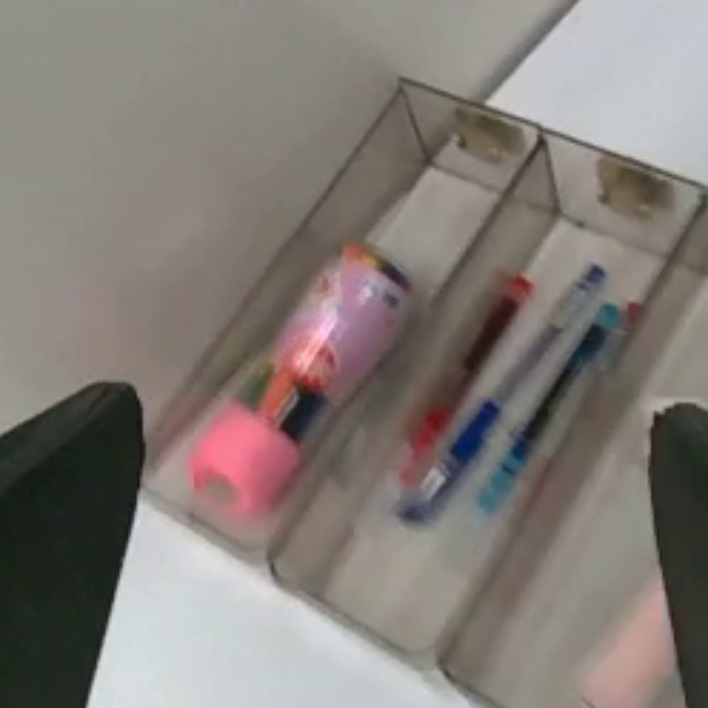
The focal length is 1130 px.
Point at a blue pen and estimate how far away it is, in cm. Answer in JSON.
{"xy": [418, 509], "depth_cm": 48.6}
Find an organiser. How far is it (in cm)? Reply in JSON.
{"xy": [521, 595], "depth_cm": 46.3}
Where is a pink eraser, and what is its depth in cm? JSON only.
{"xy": [246, 461], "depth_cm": 47.8}
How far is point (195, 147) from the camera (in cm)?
45.2
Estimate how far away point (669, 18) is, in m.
0.607
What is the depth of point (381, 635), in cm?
46.6
